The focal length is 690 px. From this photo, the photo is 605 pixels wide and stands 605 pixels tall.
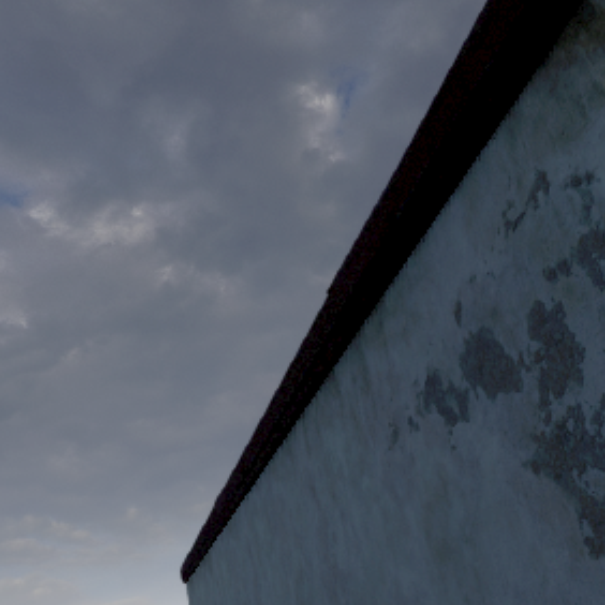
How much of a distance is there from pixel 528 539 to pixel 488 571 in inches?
12.8

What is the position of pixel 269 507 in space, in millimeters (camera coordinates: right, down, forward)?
(-241, 1683, 5652)

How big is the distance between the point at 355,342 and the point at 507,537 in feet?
4.80

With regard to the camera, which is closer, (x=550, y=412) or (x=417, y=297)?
(x=550, y=412)

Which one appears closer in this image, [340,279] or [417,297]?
[417,297]

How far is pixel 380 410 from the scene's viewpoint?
3.24 meters

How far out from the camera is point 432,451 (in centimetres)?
274

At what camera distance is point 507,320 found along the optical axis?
217 centimetres

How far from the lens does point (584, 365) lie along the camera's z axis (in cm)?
182

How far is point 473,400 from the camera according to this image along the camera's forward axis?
240cm

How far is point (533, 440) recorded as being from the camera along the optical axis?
81.3 inches

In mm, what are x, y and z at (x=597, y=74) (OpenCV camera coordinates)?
(764, -585, 1709)

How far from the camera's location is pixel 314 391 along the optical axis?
4.18 meters

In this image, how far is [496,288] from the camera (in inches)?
87.2

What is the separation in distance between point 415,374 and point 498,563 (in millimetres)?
833

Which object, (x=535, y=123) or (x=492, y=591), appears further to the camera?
(x=492, y=591)

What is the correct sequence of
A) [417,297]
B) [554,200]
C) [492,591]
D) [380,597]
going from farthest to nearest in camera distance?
[380,597], [417,297], [492,591], [554,200]

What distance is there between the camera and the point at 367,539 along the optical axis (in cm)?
350

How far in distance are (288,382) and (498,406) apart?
2.38 metres

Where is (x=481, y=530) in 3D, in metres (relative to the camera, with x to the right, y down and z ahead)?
(0.65, 0.82, 2.40)

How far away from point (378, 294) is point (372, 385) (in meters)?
0.48

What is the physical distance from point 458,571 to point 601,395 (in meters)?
1.16

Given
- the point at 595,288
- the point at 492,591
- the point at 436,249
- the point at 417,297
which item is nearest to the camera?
the point at 595,288
